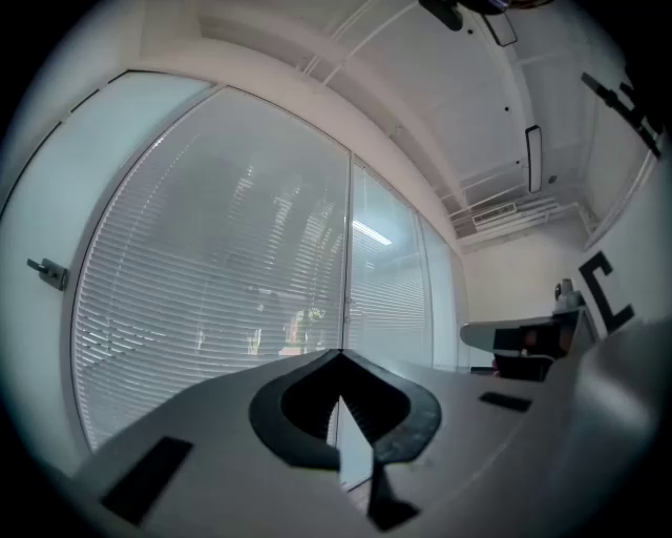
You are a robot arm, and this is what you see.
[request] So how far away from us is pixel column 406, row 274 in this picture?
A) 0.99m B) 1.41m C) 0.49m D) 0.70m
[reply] B
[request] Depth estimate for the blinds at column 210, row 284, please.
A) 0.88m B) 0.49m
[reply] B
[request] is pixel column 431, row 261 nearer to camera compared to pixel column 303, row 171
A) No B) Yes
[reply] A
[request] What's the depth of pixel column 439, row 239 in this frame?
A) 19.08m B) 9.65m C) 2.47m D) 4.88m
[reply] C
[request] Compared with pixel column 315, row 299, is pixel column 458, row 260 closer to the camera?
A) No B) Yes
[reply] A
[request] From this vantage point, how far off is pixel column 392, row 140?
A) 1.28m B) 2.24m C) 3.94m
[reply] B
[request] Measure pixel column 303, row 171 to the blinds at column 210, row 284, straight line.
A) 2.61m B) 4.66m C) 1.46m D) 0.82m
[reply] D
